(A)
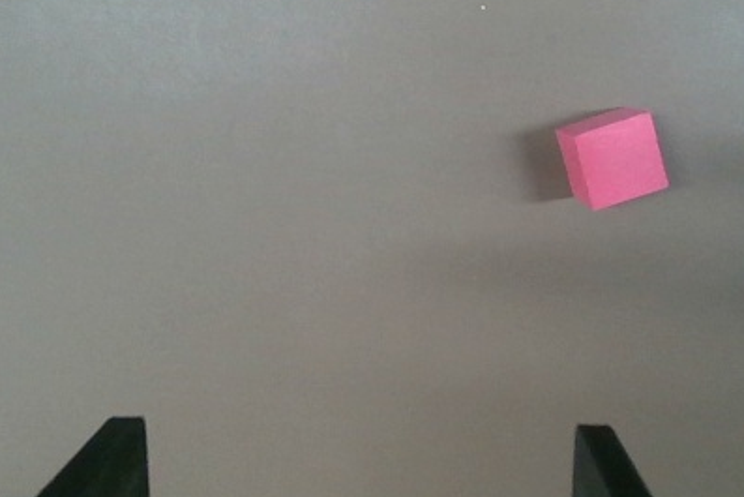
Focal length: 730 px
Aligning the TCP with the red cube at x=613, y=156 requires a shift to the right.
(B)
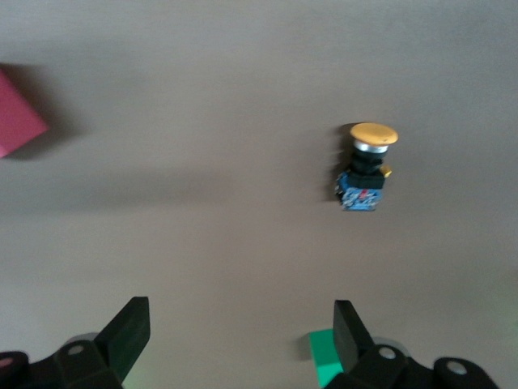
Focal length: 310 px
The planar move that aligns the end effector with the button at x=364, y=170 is 4.0 in right and 3.0 in up.
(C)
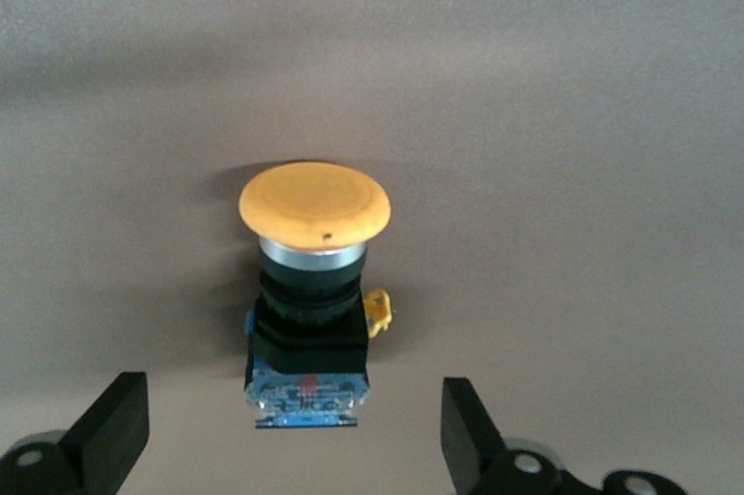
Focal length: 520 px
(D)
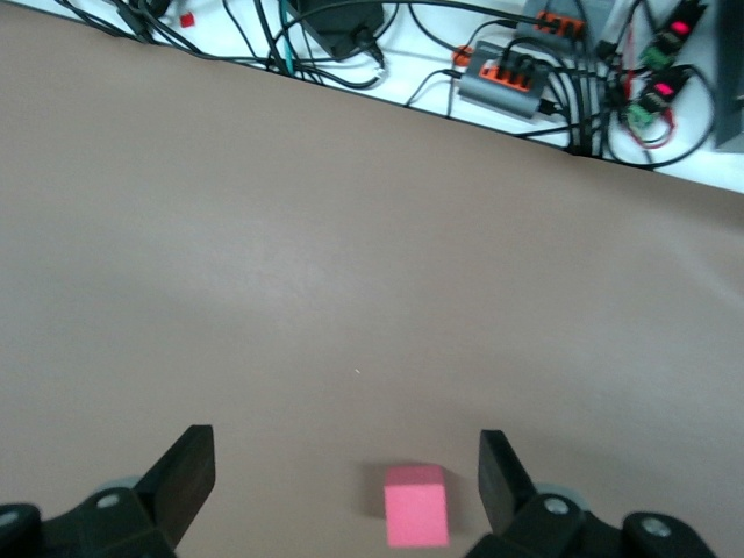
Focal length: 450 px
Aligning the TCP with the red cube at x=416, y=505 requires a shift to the right.
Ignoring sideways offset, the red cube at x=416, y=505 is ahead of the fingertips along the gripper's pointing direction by 10.5 in.
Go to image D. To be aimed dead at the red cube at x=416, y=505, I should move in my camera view down.
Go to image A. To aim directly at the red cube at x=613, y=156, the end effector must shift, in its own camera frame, up.
